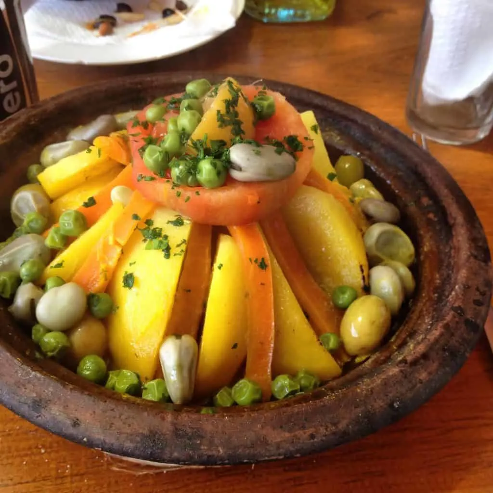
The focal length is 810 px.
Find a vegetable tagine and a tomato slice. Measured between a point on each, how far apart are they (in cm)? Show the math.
Vegetable tagine: pixel (204, 250), depth ~ 31.9 cm
Tomato slice: pixel (233, 190), depth ~ 30.5 cm
Offset in the image plane ~ 2.5 cm
Depth offset = 31.9 - 30.5 = 1.4 cm
Total distance = sqrt(offset in the image plane**2 + depth offset**2) = sqrt(2.5**2 + 1.4**2) = 2.9 cm
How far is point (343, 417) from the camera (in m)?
0.273
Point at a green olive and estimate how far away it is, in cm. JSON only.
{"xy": [365, 325], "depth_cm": 31.5}
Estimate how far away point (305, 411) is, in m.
0.273
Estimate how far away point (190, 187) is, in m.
0.307
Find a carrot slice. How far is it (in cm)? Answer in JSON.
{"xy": [257, 304], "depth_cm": 31.2}
